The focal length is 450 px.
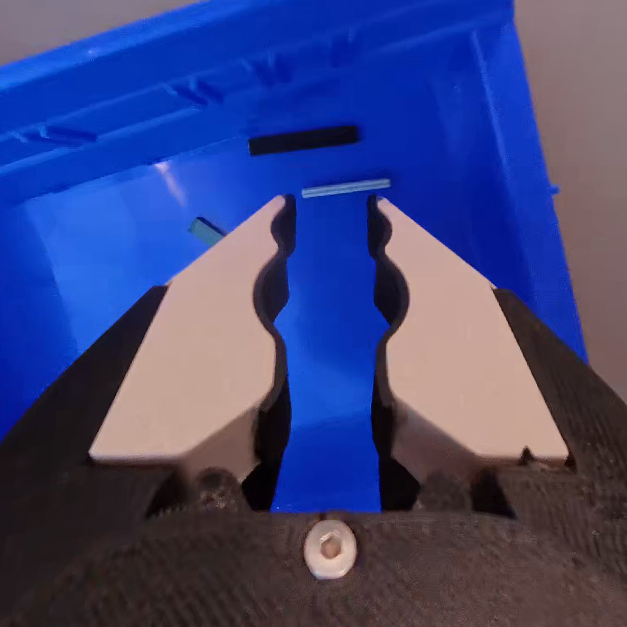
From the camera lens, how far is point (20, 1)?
182 millimetres

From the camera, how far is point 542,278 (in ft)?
0.50

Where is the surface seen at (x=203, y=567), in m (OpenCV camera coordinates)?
(-0.012, 0.026, 0.054)

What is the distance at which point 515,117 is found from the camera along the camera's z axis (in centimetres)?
13.6

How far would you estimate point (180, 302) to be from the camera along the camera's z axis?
0.304 feet

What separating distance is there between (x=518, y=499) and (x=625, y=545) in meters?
0.01

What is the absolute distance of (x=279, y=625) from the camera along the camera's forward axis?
5.0 cm

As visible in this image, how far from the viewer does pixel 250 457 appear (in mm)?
77

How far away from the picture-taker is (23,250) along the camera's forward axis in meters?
0.22

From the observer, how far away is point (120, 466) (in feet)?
0.22

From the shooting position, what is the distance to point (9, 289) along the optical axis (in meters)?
0.23

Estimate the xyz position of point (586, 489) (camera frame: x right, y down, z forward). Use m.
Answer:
(0.037, 0.022, 0.063)

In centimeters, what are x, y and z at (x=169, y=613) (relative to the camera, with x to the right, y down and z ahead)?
(-1.4, 2.9, 5.2)
